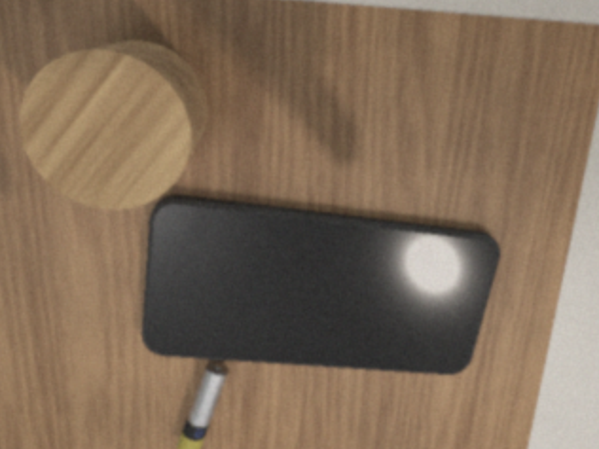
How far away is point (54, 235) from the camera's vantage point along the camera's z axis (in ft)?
0.765

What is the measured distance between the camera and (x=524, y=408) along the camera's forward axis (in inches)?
10.88

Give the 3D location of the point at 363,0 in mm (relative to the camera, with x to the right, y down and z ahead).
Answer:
(24, -82, 208)

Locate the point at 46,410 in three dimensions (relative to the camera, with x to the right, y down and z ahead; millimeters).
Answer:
(-107, 80, 260)

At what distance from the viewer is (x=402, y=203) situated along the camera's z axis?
236 mm

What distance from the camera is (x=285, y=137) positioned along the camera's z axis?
0.734ft

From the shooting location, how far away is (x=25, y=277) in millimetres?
239

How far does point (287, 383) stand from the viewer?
26.3 cm

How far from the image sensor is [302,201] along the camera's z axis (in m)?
0.233

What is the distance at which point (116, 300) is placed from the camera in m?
0.244
